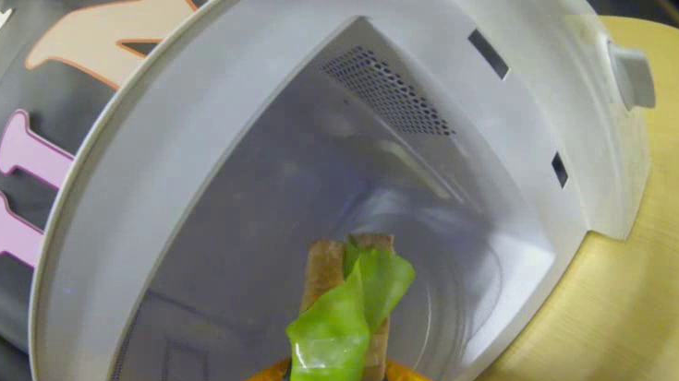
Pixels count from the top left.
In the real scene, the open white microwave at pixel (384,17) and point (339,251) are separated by 97 mm, point to point.
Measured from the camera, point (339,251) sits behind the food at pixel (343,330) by 26 mm.
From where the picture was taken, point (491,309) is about 156 mm away.
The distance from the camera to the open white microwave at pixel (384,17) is 77 mm.
